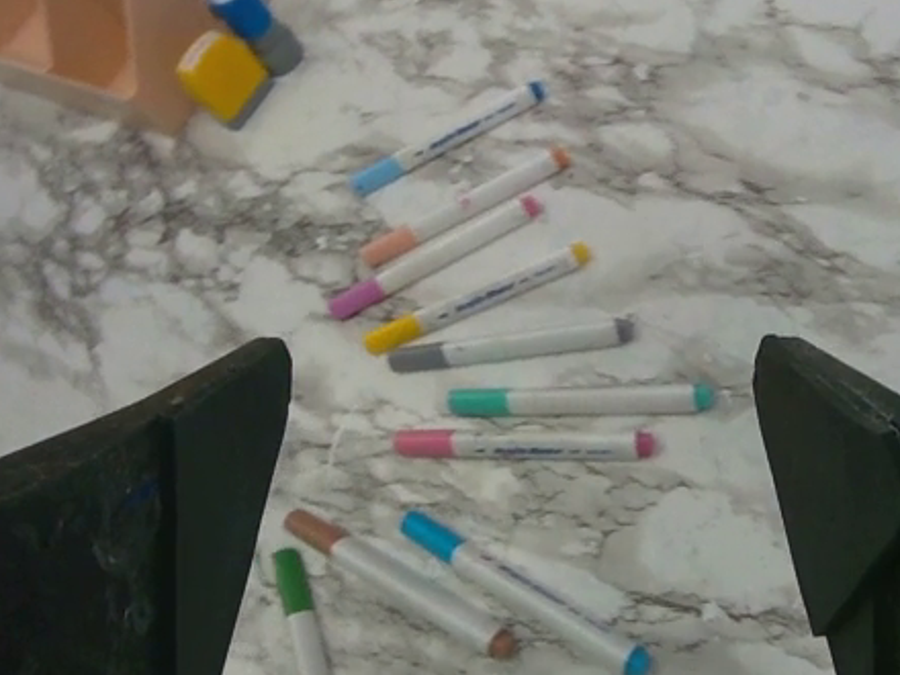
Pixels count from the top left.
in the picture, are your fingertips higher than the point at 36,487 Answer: Yes.
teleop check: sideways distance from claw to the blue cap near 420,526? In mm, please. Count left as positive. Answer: 54
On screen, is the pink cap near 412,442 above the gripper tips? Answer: No.
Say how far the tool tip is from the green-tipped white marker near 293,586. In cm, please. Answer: 27.9
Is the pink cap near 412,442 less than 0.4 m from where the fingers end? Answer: Yes.
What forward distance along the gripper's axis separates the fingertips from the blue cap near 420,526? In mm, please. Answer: 55
